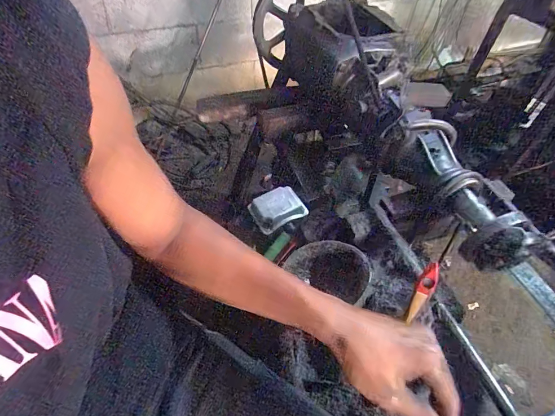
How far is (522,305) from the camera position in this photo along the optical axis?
1.130 m

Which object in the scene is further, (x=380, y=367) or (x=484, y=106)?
(x=484, y=106)

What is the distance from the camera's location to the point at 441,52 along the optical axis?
2155 millimetres

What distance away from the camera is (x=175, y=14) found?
1.438 metres

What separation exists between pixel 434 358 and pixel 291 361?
196 millimetres

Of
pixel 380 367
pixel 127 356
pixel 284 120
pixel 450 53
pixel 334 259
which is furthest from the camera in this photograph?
pixel 450 53

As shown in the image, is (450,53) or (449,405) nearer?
(449,405)

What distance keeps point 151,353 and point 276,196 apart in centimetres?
31.4

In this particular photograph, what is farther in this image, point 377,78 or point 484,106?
point 484,106

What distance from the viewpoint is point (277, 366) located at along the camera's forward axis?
1.375 ft

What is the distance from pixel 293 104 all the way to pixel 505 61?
2268 mm

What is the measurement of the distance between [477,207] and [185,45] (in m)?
1.463

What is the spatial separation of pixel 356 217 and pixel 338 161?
0.216 metres

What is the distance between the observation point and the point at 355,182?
0.678 meters

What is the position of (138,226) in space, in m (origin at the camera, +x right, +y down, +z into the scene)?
(-0.141, 0.019, 0.336)

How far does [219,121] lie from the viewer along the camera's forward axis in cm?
81.4

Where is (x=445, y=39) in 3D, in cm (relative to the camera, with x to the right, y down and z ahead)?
(105.2, -105.9, 207.7)

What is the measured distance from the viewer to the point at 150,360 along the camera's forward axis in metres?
0.353

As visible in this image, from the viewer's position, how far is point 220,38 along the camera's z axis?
161.6 cm

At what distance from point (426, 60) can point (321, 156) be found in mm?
1752

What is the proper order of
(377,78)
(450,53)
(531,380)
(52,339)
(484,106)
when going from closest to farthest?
(52,339)
(377,78)
(531,380)
(484,106)
(450,53)

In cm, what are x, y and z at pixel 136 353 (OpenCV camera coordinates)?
(-14.7, 15.2, 34.5)

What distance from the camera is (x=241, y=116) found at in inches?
31.35
